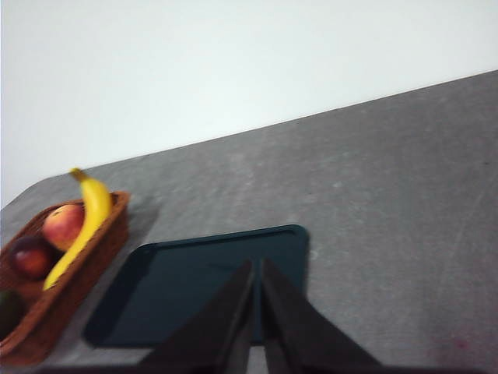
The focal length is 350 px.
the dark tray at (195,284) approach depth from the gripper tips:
25.6cm
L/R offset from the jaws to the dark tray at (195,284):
left 7.4cm
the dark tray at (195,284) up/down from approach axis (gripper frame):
down 19.9cm
